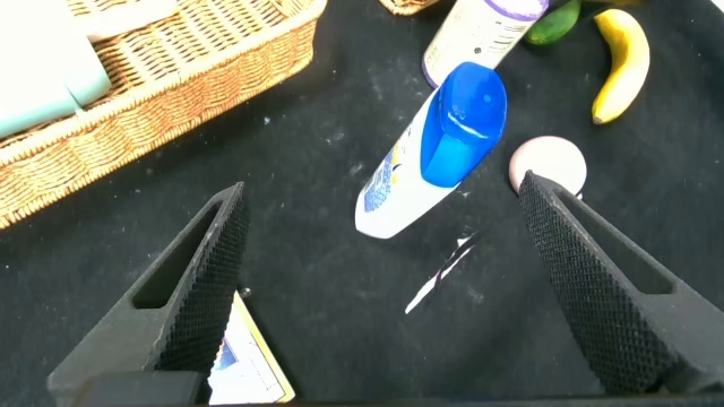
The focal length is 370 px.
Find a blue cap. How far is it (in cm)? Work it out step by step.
Location: (468, 105)
Edges: (443, 187), (483, 67)
Apparent span = √((483 - 443)² + (187 - 67)²) = 126 px
True span ≈ 6.1 cm
Depth = focal length · true span / apparent span = 370 · 6.1 / 126 = 17.9 cm
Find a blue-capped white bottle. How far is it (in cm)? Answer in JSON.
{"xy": [450, 136], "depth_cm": 16.7}
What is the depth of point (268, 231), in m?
0.288
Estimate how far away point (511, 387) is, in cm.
29.7
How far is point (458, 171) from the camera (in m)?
0.178
